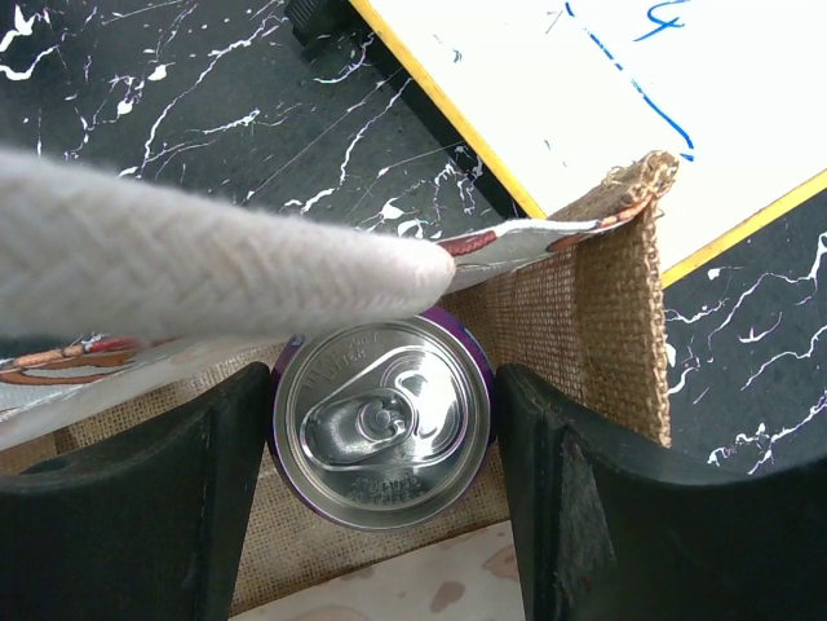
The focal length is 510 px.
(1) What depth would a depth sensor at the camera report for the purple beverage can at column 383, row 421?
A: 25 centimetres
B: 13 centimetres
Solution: B
